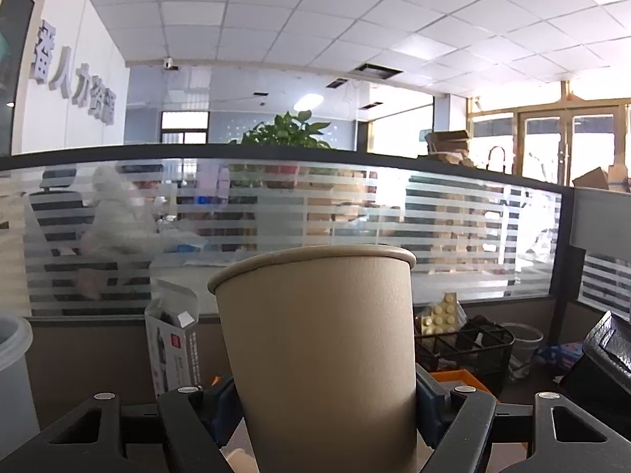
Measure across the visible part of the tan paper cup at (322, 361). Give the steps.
Actual size ≈ 5.3 cm
Opposite edges: (229, 363), (414, 361)
Size in pixels = √((414 - 229)² + (363 - 361)²) = 185 px
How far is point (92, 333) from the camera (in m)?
0.420
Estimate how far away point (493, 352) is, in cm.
50.7
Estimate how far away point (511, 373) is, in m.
0.580
